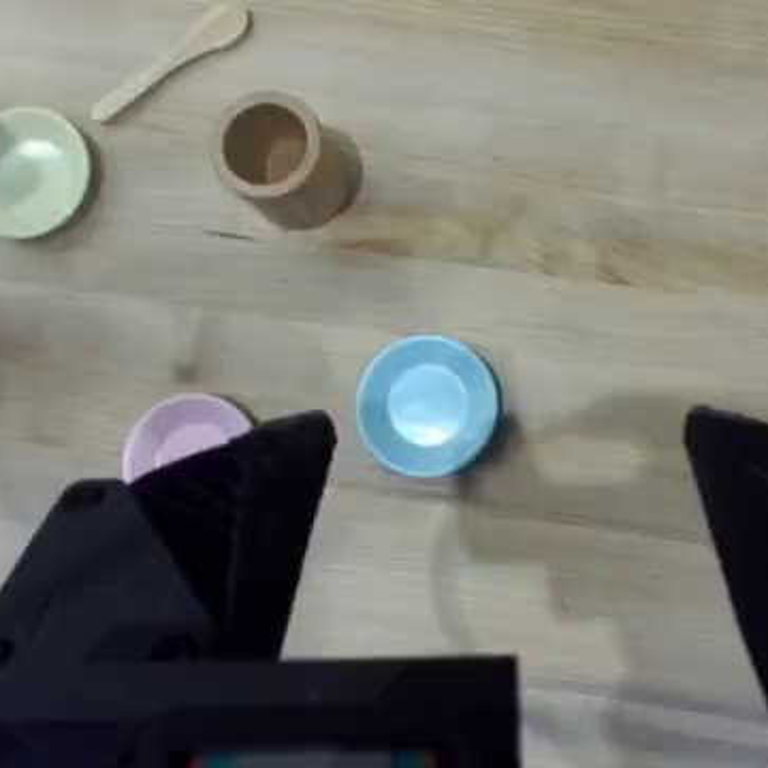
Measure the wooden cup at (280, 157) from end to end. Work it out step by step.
Actual size ≈ 7.7 cm
Edge pixels: (226, 112), (342, 210)
Apparent size = √((342 − 226)² + (210 − 112)²) = 152 px
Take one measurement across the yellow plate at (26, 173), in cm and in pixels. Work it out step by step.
Actual size ≈ 7.8 cm
Edge pixels: (25, 107), (25, 237)
Apparent size = 237 − 107 = 130 px
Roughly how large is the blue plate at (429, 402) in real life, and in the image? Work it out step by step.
Actual size ≈ 7.9 cm
Edge pixels: (357, 406), (500, 406)
Apparent size = 500 − 357 = 143 px
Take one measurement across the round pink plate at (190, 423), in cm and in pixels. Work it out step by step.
Actual size ≈ 6.6 cm
Edge pixels: (124, 449), (235, 405)
Apparent size = √((235 − 124)² + (449 − 405)²) = 119 px
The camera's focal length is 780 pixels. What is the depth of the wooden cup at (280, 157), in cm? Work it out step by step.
Depth = focal length × actual size ÷ apparent size = 780 × 7.7 ÷ 152 = 39.5 cm
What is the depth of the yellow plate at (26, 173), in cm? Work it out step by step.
Depth = focal length × actual size ÷ apparent size = 780 × 7.8 ÷ 130 = 46.8 cm
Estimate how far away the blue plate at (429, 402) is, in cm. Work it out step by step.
Depth = focal length × actual size ÷ apparent size = 780 × 7.9 ÷ 143 = 43.1 cm
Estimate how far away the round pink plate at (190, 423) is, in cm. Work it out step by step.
Depth = focal length × actual size ÷ apparent size = 780 × 6.6 ÷ 119 = 43.3 cm
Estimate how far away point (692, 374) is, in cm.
43.1
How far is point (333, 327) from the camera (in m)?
0.45
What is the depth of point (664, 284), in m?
0.44
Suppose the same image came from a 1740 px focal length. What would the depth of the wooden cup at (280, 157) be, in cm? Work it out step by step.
Depth = focal length × actual size ÷ apparent size = 1740 × 7.7 ÷ 152 = 88.1 cm
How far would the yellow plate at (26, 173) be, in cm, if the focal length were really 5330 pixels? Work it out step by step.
Depth = focal length × actual size ÷ apparent size = 5330 × 7.8 ÷ 130 = 319.8 cm
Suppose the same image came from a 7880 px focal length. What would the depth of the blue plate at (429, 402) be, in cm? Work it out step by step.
Depth = focal length × actual size ÷ apparent size = 7880 × 7.9 ÷ 143 = 435.3 cm
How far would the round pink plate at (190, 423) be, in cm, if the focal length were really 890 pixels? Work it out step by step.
Depth = focal length × actual size ÷ apparent size = 890 × 6.6 ÷ 119 = 49.4 cm
